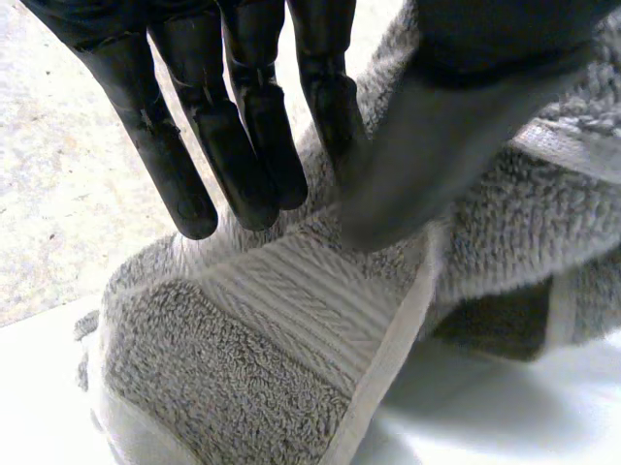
Q: What's the distance from my viewpoint to the spot at pixel (6,263)? Answer in a sentence.
A: From where the picture was taken, the spot at pixel (6,263) is about 51.6cm away.
Q: From this vantage point, how far off is the spot at pixel (60,262)? Answer in a sentence.
A: Seen from the camera, the spot at pixel (60,262) lies at a depth of 54.6cm.
Q: Which is nearer to us in this shot, the spot at pixel (24,165) or the spot at pixel (36,371)? Answer in a sentence.
A: The nearer to the camera, of the spot at pixel (24,165) and the spot at pixel (36,371), is the spot at pixel (36,371).
